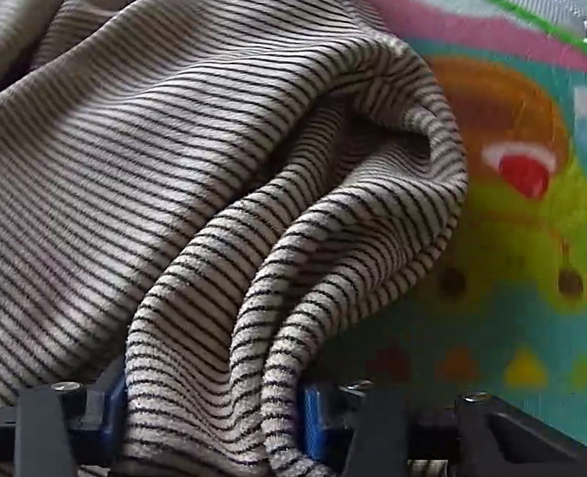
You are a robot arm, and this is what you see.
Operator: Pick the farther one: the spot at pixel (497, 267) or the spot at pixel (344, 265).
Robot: the spot at pixel (497, 267)
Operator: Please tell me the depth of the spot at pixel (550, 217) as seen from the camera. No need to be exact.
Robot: about 8 in
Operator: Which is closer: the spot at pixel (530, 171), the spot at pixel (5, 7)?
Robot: the spot at pixel (5, 7)
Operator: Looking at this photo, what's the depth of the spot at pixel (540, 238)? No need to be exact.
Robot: about 7 in
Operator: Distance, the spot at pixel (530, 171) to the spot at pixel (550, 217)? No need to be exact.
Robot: about 1 in
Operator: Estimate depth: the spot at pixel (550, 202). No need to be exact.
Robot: about 8 in
